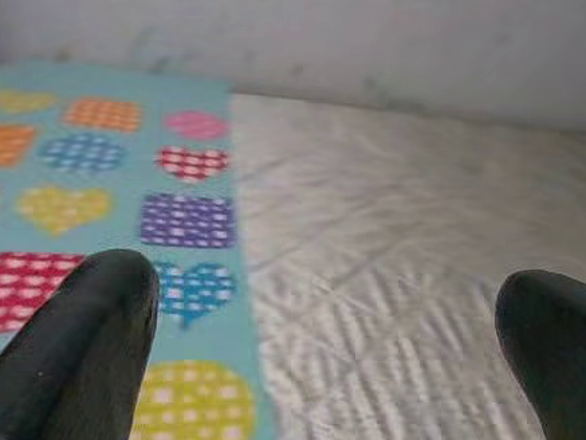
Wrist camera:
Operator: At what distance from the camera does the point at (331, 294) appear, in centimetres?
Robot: 71.6 centimetres
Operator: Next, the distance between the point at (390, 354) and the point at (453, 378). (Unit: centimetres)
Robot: 7.7 centimetres
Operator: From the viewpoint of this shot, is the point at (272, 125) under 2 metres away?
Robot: yes
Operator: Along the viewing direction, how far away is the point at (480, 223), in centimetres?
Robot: 96.1 centimetres
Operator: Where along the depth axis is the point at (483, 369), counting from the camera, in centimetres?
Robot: 64.3 centimetres
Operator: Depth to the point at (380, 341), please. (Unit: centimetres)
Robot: 65.5 centimetres
